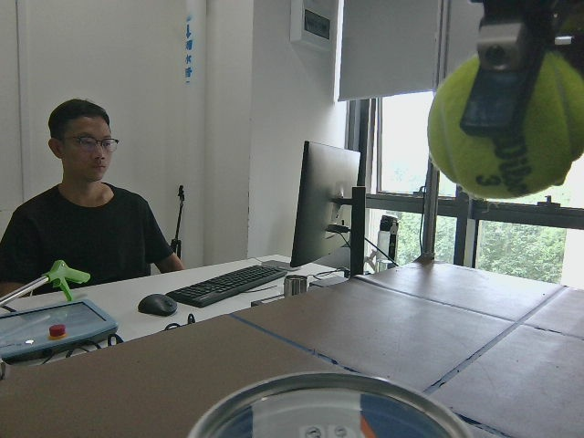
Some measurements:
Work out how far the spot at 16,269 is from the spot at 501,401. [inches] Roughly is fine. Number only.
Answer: 52
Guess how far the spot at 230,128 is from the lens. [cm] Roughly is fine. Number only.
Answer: 251
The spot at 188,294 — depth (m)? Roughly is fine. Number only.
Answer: 1.20
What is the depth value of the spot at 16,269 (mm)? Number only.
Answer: 1278
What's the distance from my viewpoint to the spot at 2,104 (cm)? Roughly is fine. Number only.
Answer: 213
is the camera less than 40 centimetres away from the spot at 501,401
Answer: No
